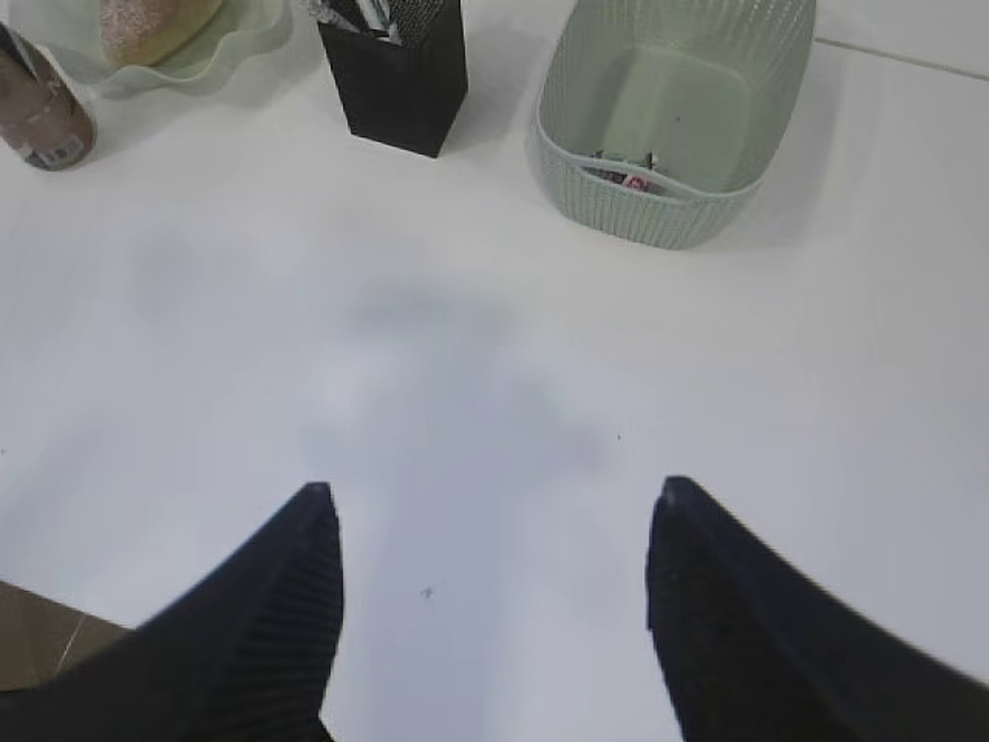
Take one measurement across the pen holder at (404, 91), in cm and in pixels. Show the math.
Actual span: about 9.5 cm
Edge pixels: (337, 85), (465, 74)
Apparent span = sqrt((465 - 337)^2 + (85 - 74)^2) = 128 px
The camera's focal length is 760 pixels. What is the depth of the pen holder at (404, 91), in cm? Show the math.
Depth = focal length * actual span / apparent span = 760 * 9.5 / 128 = 56.4 cm
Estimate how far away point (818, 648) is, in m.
0.073
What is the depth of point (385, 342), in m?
0.513
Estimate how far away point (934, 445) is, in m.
0.475
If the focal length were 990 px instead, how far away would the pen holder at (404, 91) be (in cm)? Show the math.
Depth = focal length * actual span / apparent span = 990 * 9.5 / 128 = 73.5 cm
